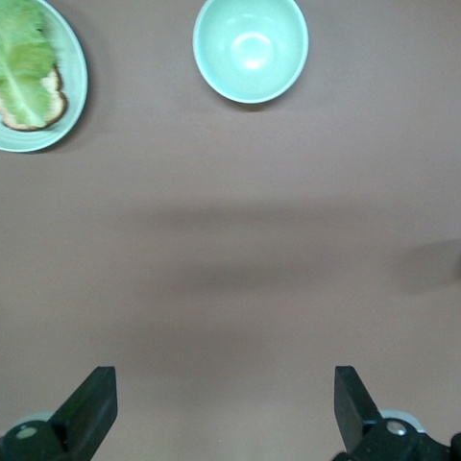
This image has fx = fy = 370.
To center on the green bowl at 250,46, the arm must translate right.
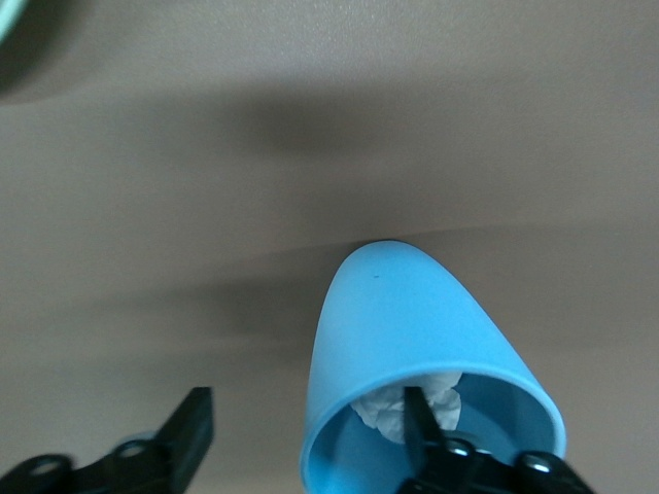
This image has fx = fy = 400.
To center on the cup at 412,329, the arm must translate right.
